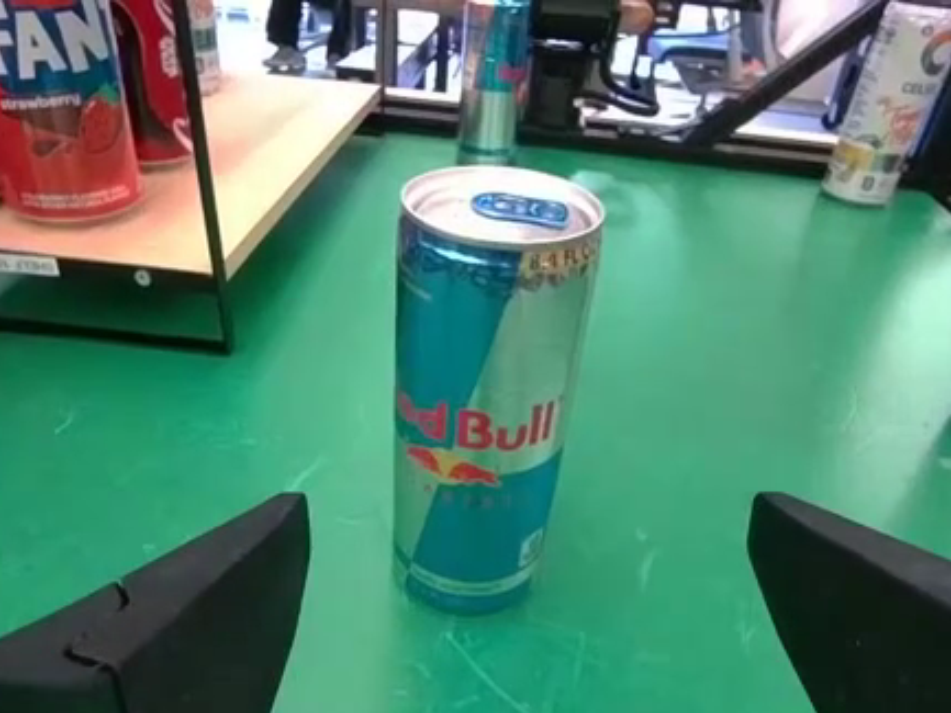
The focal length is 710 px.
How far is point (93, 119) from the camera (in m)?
0.332
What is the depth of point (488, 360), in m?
0.184
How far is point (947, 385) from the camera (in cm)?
40.7
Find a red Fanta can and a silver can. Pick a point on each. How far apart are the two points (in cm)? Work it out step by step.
Red Fanta can: at (36, 44), depth ≈ 30.2 cm
Silver can: at (490, 108), depth ≈ 62.1 cm
Gap in the image plane ≈ 23.1 cm
Depth gap = 62.1 - 30.2 = 31.9 cm
Straight-line distance = √(gap in the image plane² + depth gap²) = √(23.1² + 31.9²) = 39.4 cm
